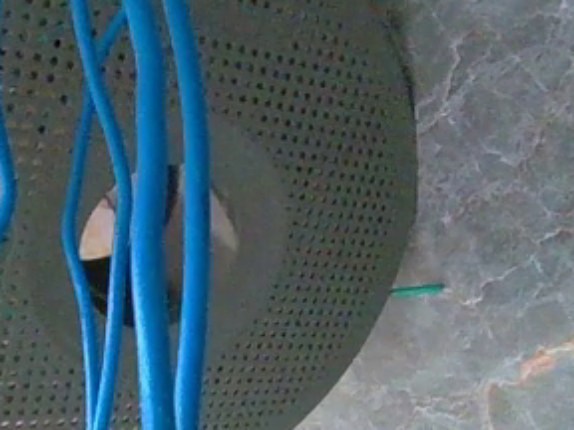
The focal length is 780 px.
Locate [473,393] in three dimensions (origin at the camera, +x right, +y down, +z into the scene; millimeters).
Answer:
(71, 69, 303)

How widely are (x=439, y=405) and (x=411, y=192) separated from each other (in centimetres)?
9.8

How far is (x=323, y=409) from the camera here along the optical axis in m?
0.42

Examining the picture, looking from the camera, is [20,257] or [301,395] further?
[301,395]

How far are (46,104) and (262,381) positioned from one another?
0.434 feet

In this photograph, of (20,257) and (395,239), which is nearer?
(20,257)

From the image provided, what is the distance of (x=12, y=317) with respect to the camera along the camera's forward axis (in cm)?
21.7

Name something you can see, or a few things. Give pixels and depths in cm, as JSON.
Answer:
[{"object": "spool", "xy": [321, 108], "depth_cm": 25.0}]

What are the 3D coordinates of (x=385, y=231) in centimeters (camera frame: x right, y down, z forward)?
(3.5, 0.7, 28.5)

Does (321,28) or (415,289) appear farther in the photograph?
(415,289)

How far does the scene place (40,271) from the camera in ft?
0.71

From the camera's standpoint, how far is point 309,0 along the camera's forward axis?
23.6 centimetres

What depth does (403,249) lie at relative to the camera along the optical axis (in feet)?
0.96

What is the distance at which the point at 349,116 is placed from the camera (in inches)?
10.14

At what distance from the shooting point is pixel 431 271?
0.30m

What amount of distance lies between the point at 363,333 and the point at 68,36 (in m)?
0.16

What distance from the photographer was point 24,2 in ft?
0.62

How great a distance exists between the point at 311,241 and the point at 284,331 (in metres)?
0.04
